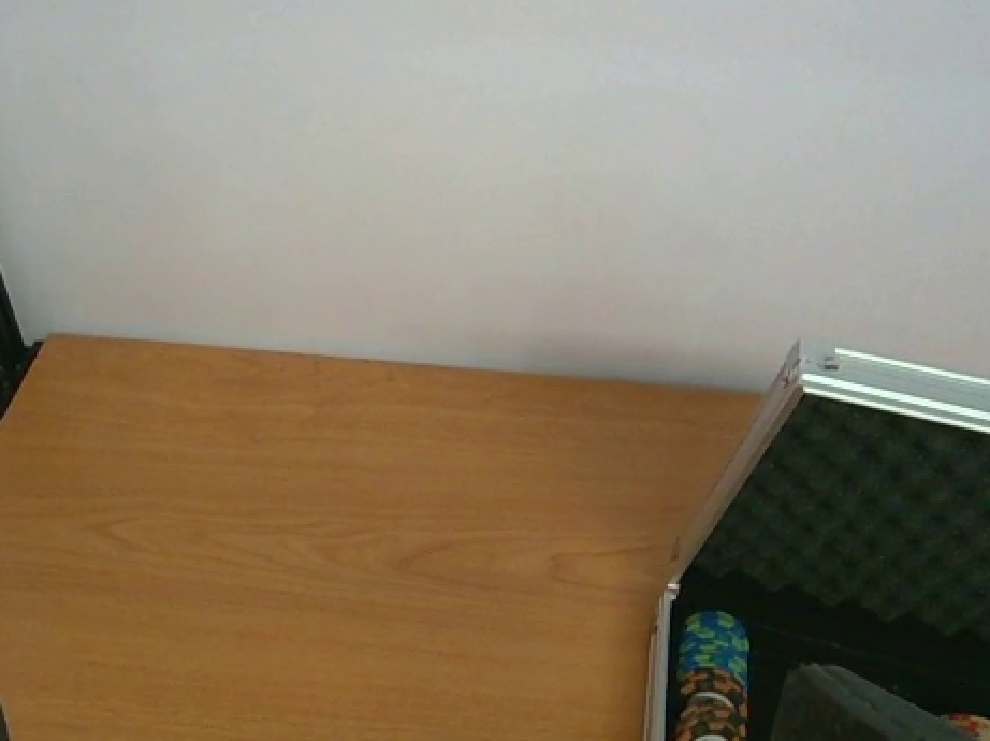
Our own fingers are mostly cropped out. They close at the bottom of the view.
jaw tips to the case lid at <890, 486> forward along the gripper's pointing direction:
28 cm
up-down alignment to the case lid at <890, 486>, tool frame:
down by 13 cm
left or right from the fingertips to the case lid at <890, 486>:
right
